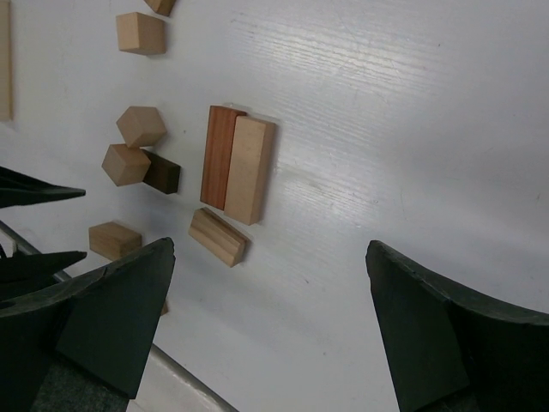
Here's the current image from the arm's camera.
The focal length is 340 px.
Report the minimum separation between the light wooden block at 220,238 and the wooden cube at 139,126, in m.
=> 0.083
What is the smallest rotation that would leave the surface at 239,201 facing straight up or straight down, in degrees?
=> 1
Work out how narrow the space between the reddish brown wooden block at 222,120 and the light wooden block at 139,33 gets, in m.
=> 0.082
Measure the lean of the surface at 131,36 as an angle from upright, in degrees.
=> 89
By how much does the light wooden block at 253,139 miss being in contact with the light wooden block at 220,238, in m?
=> 0.015
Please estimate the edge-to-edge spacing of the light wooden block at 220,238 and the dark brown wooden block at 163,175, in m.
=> 0.038
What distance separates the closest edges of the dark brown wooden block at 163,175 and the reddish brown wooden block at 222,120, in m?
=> 0.041
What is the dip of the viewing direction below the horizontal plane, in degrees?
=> 56
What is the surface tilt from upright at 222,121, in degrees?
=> 89
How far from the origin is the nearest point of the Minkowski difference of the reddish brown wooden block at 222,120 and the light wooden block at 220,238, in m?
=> 0.010
